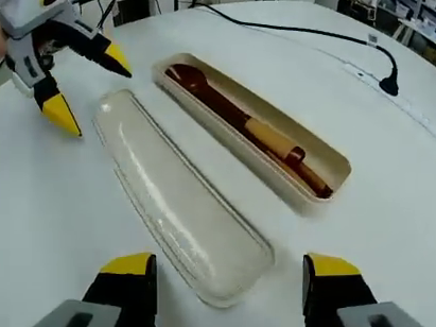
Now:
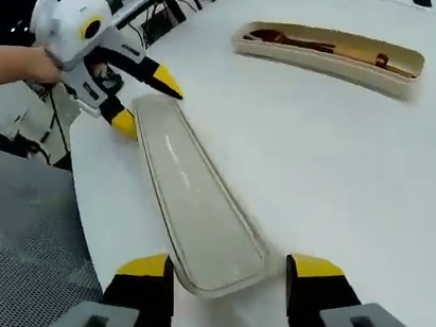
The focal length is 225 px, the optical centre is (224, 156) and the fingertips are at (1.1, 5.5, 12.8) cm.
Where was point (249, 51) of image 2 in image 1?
[164, 85]
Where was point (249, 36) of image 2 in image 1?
[172, 70]
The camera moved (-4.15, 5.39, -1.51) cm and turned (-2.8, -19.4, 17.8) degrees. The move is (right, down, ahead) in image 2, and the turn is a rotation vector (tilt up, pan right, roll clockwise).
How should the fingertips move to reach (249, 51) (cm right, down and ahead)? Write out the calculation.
Same point in image 1: (164, 85)
Lens distortion: too large to triangulate
Depth by eye ≈ 26.6 cm
Right of the camera ≈ 3.3 cm
Down from the camera ≈ -13.6 cm
From the fingertips = (right, down, depth) - fingertips = (3.3, -13.6, 26.6) - (1.1, 5.5, 12.8) = (2.2, -19.1, 13.8) cm
Between the fingers? no
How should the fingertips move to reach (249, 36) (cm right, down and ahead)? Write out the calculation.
Same point in image 1: (172, 70)
Lens distortion: too large to triangulate
Depth by eye ≈ 26.3 cm
Right of the camera ≈ 3.3 cm
Down from the camera ≈ -15.7 cm
From the fingertips = (right, down, depth) - fingertips = (3.3, -15.7, 26.3) - (1.1, 5.5, 12.8) = (2.2, -21.2, 13.5) cm
Between the fingers? no
